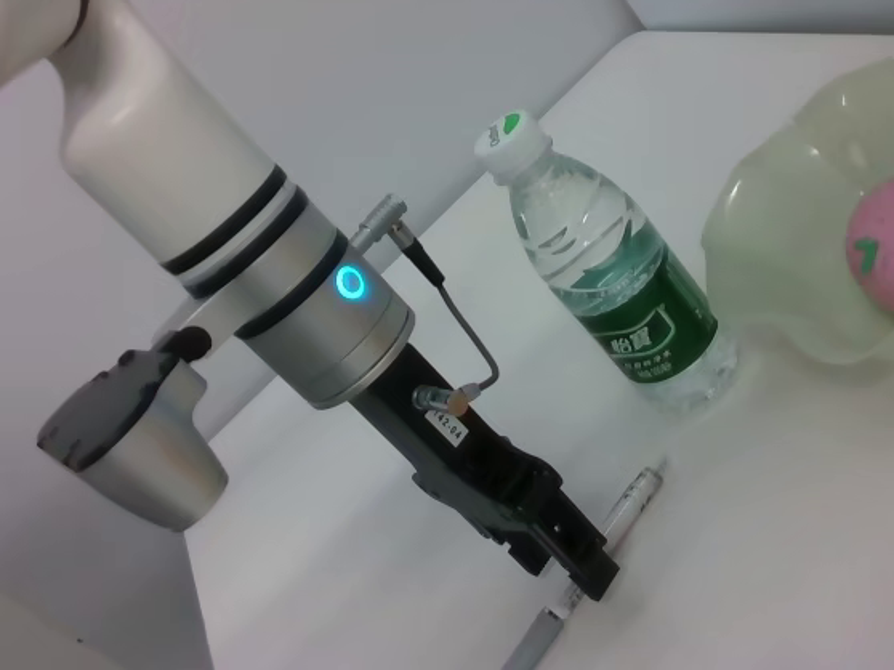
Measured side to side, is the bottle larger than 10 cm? no
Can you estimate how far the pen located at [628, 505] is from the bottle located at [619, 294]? Close to 10.3 cm.
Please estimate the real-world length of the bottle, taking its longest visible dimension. It measures roughly 18.0 cm.
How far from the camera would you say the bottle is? Roughly 45.9 cm from the viewpoint.
